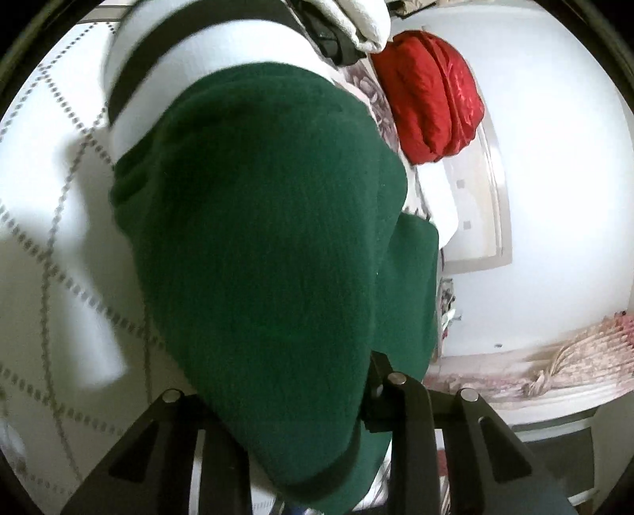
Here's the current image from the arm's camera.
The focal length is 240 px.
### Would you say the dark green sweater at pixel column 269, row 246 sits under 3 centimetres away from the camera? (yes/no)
no

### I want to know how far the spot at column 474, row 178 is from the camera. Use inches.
roughly 43.1 inches

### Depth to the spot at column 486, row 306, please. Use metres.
roughly 1.362 metres

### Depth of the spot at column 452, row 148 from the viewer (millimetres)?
roughly 822 millimetres

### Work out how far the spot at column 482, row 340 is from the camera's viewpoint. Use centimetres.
roughly 145.4 centimetres

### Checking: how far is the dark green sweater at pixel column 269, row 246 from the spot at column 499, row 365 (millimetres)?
roughly 1956 millimetres

